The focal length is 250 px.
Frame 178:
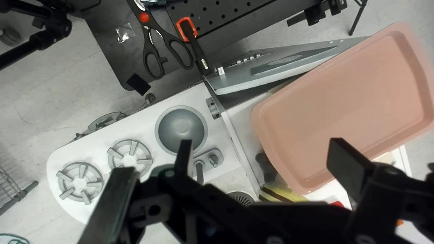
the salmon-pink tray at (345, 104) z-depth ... 321 mm
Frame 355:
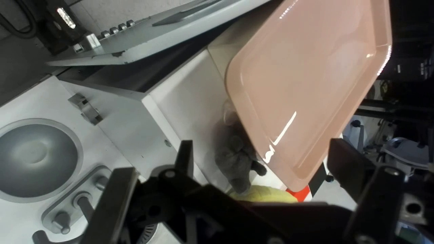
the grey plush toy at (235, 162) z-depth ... 229 mm
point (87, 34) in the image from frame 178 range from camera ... 1094 mm
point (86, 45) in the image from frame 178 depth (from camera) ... 1105 mm
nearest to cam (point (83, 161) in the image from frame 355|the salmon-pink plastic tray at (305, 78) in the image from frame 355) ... the salmon-pink plastic tray at (305, 78) in the image from frame 355
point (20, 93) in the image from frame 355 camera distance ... 447 mm
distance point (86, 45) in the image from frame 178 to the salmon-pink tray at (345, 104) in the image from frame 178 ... 1124 mm
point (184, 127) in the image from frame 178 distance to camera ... 787 mm
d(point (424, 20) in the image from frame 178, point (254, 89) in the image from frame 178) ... 1287 mm
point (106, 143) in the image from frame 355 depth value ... 540 mm
